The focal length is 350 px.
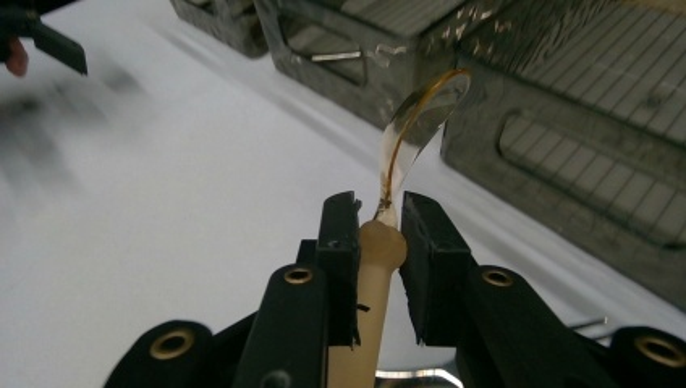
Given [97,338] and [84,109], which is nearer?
[97,338]

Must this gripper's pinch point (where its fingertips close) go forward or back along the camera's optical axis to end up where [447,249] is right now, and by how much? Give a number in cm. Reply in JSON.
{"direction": "back", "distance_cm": 4.4}

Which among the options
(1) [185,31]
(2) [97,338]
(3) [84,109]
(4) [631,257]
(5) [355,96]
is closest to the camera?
(4) [631,257]

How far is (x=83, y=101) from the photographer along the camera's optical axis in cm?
31.8

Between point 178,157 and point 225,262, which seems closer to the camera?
point 225,262

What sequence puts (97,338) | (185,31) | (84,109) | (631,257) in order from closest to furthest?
1. (631,257)
2. (97,338)
3. (84,109)
4. (185,31)

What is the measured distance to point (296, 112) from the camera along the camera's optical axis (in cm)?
26.7

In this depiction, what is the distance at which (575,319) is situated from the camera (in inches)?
6.25

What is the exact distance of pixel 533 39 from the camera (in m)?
0.226

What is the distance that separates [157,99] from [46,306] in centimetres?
18.0

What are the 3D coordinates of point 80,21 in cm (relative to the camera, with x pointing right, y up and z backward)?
(-31.5, 20.7, -41.9)

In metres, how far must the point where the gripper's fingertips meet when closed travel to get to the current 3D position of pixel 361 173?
0.113

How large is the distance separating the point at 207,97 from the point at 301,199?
0.469 ft

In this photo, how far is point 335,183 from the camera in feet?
0.728

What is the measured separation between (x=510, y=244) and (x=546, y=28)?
0.154 metres

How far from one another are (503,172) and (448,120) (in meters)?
0.040

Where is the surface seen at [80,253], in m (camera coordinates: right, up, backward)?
(-0.164, -0.037, -0.218)

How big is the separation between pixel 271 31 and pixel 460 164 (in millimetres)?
172

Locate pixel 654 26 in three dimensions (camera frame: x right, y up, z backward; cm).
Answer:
(24.1, 12.9, -27.1)

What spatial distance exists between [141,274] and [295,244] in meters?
0.092

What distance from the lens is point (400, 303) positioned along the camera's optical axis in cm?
17.4

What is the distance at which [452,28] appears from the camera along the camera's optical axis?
188 millimetres

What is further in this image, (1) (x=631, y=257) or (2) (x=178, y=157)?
(2) (x=178, y=157)

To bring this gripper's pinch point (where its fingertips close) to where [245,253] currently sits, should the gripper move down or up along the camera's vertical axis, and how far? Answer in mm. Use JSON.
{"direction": "down", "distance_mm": 27}

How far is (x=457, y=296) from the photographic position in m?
0.071

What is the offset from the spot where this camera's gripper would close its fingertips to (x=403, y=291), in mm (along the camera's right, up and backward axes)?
(22, -43, -64)

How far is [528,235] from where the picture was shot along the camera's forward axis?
18.5 cm
